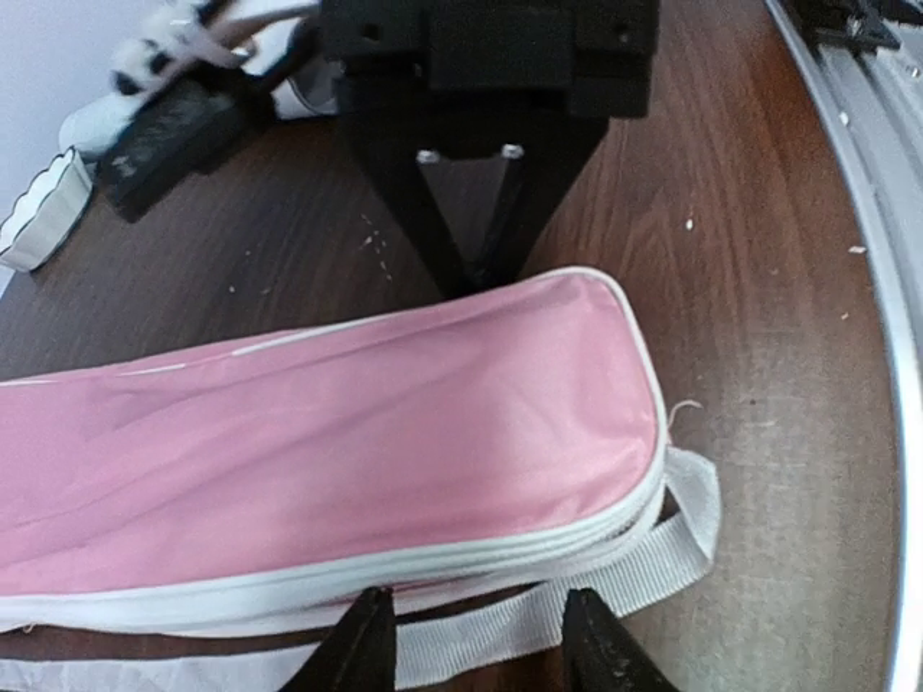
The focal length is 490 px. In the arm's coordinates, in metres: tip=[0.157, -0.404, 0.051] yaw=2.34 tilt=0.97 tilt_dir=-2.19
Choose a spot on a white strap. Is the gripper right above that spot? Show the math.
White strap: at (437, 649)
Going straight down, the gripper lands at: (512, 613)
Offset right in the picture ≈ -0.022 m
Offset up in the picture ≈ -0.011 m
Picture right, in the arm's axes = (cos(yaw), sin(yaw)) = (cos(2.34), sin(2.34)) = (-0.696, 0.718)
Picture up, in the arm's axes = (-sin(yaw), cos(yaw)) = (-0.718, -0.696)
Move = offset right * picture right + offset up * picture up = -0.022 * (-0.696, 0.718) + (-0.011) * (-0.718, -0.696) = (0.023, -0.008) m
Target = tip + move = (0.157, -0.404) + (0.023, -0.008) = (0.180, -0.412) m
Distance to move = sqrt(0.023^2 + (-0.008)^2) = 0.024 m
Lined up (within 0.02 m)? 0.024 >= 0.02, so no
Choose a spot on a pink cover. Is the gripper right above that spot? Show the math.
Pink cover: at (495, 414)
Going straight down, the gripper lands at: (512, 613)
Offset right in the picture ≈ 0.001 m
Offset up in the picture ≈ 0.054 m
Picture right, in the arm's axes = (cos(yaw), sin(yaw)) = (cos(2.34), sin(2.34)) = (-0.696, 0.718)
Picture up, in the arm's axes = (-sin(yaw), cos(yaw)) = (-0.718, -0.696)
Move = offset right * picture right + offset up * picture up = 0.001 * (-0.696, 0.718) + 0.054 * (-0.718, -0.696) = (-0.039, -0.037) m
Target = tip + move = (0.157, -0.404) + (-0.039, -0.037) = (0.118, -0.441) m
Distance to move = sqrt((-0.039)^2 + (-0.037)^2) = 0.054 m
Lined up (within 0.02 m)? 0.054 >= 0.02, so no
